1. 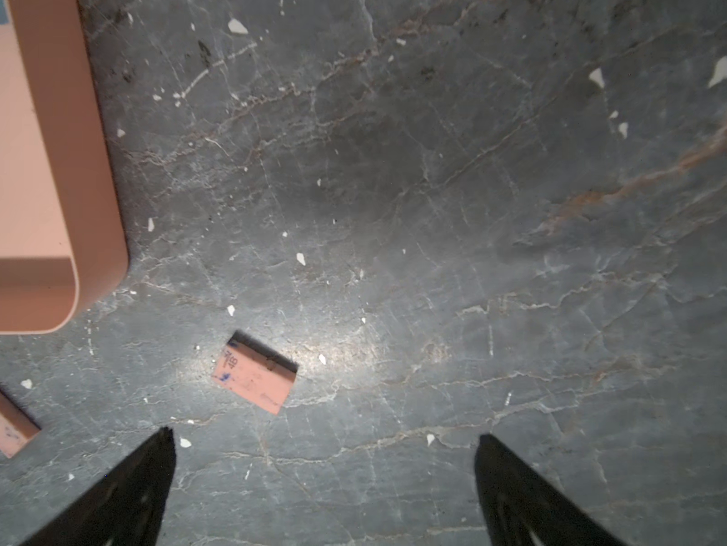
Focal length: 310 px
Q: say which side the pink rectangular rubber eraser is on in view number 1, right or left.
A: Left
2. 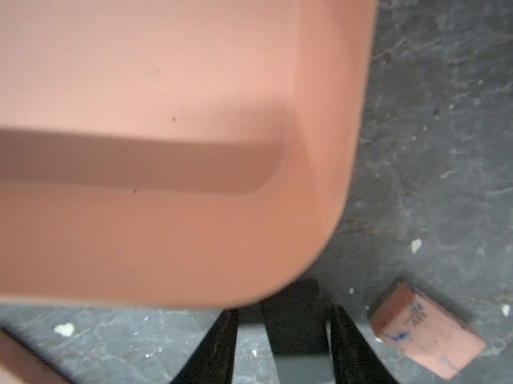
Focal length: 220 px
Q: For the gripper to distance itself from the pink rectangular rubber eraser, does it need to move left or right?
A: Left
